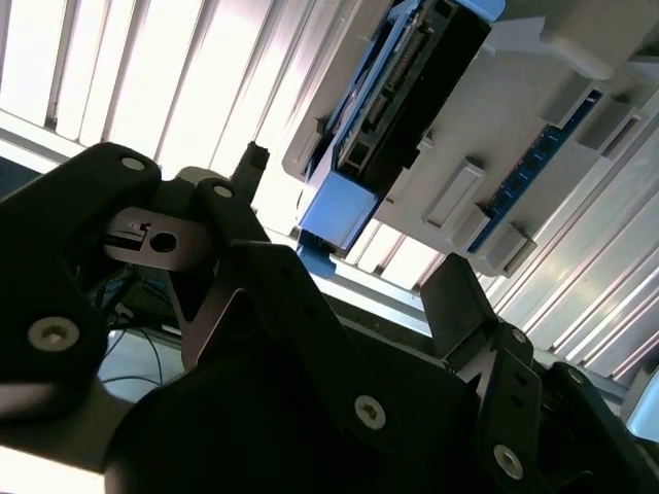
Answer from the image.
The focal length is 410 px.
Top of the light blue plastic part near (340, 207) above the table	15.7 cm
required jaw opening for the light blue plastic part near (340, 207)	2.2 cm
